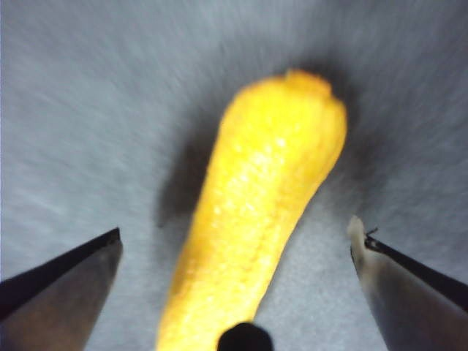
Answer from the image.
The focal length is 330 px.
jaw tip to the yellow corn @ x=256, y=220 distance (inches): 0.7
